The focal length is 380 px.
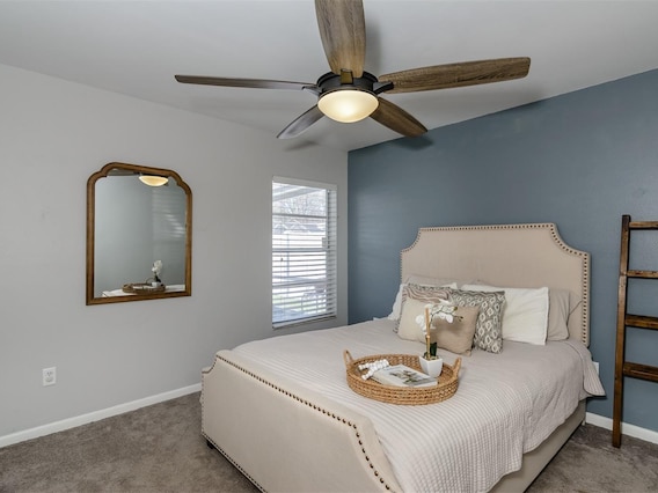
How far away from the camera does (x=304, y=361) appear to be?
222 centimetres

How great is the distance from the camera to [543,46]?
7.40ft

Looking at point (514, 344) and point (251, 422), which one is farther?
point (514, 344)

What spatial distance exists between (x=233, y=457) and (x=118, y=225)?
194 centimetres

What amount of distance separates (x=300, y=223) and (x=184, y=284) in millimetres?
1464

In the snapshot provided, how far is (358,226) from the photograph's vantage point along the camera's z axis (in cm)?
459

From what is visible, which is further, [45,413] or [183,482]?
[45,413]

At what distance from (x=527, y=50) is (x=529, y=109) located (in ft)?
3.20

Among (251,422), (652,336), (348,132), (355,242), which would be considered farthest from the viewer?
(355,242)

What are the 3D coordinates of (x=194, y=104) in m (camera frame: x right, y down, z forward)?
(-1.14, -1.19, 3.19)

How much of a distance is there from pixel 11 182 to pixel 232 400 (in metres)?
2.05

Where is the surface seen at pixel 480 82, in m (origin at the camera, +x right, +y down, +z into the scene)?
(0.76, -0.82, 1.91)

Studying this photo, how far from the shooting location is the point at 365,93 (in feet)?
5.95

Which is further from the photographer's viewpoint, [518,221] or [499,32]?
[518,221]

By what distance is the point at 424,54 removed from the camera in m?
2.33

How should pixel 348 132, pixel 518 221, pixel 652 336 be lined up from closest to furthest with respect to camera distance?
pixel 652 336 < pixel 518 221 < pixel 348 132

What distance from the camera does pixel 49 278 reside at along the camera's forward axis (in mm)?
2646

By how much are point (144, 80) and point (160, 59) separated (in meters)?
0.39

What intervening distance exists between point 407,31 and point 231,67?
1149 mm

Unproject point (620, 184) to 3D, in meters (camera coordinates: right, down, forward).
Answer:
(2.07, -0.44, 2.71)

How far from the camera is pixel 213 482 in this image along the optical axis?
2086mm

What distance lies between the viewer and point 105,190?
9.47 ft

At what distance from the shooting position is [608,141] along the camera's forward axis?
2757 millimetres
